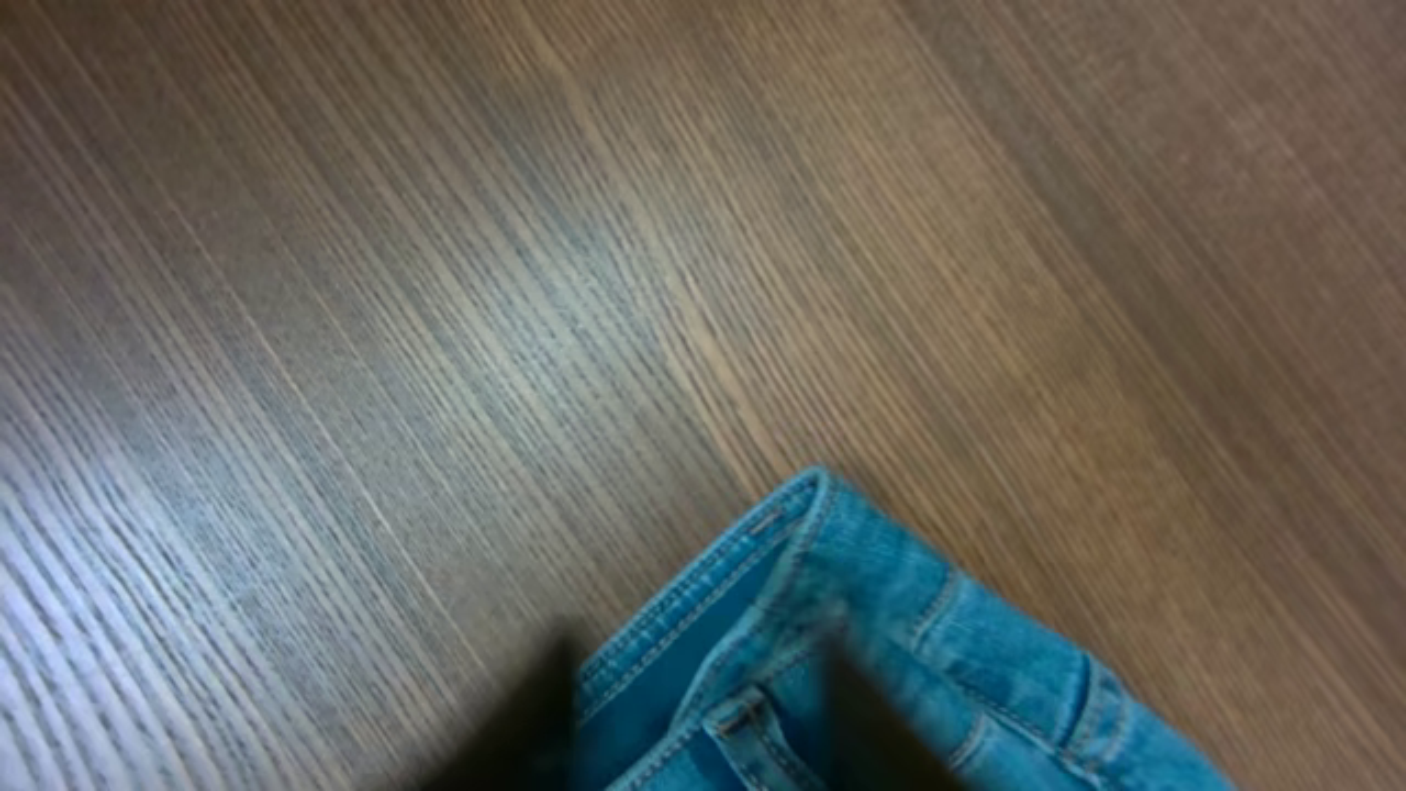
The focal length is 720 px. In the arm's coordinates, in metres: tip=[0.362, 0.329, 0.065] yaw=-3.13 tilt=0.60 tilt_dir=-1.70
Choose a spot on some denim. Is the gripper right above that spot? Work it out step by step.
Denim: pixel (699, 682)
Where the gripper would land: (668, 582)
Gap right in the picture ~ 0.008 m
Gap up in the picture ~ -0.022 m
Picture right, in the arm's axes = (cos(yaw), sin(yaw)) = (cos(-3.13), sin(-3.13)) = (-1.000, -0.012)
Picture up, in the arm's axes = (-sin(yaw), cos(yaw)) = (0.012, -1.000)
Move = gap right * picture right + gap up * picture up = 0.008 * (-1.000, -0.012) + (-0.022) * (0.012, -1.000) = (-0.008, 0.022) m
New position = tip + move = (0.362, 0.329) + (-0.008, 0.022) = (0.354, 0.351) m
Length of the move = sqrt((-0.008)**2 + 0.022**2) = 0.023 m
Lined up (within 0.02 m)? 0.023 >= 0.02, so no
